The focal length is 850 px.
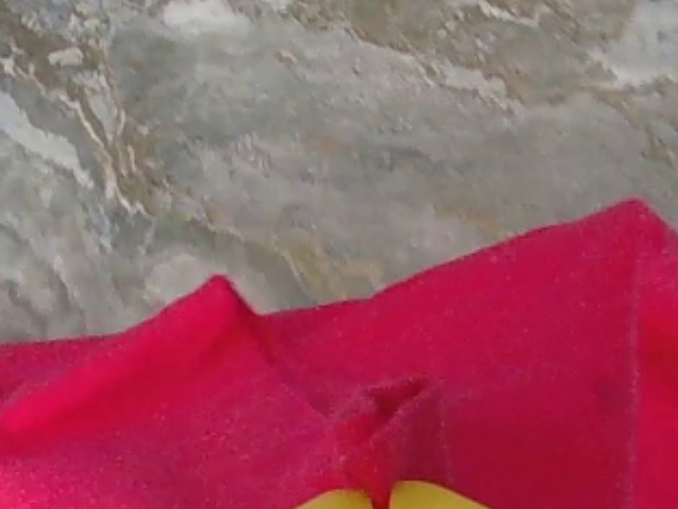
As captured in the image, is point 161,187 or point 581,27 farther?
point 161,187

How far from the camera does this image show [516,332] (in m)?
0.247

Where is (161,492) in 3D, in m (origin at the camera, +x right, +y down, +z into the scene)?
(-0.052, 0.070, 0.253)

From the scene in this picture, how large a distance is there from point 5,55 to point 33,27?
17 millimetres

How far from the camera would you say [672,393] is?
0.235 metres

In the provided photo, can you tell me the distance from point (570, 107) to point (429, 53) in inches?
2.07

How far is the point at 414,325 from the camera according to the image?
10.26 inches

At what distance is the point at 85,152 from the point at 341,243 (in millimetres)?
115

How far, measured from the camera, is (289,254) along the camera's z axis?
0.294 meters

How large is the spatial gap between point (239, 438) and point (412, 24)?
0.493 feet

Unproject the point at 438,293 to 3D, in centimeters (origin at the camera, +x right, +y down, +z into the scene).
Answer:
(3.1, 1.2, 26.2)

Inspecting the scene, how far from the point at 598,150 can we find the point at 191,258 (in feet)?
0.479

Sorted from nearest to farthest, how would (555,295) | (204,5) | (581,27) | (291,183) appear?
(555,295) → (581,27) → (291,183) → (204,5)

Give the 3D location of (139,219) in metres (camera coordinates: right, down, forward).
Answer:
(-0.074, -0.013, 0.318)

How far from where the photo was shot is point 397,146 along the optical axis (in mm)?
287

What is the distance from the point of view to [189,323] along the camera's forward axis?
0.276 metres

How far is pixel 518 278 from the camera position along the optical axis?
0.254 m

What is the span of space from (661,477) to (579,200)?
0.085 meters

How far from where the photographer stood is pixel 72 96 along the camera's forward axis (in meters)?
0.338

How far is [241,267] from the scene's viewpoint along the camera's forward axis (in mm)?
300

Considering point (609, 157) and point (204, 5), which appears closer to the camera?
point (609, 157)

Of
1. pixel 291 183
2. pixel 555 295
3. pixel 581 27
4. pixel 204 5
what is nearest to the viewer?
pixel 555 295

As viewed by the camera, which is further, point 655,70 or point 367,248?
point 367,248
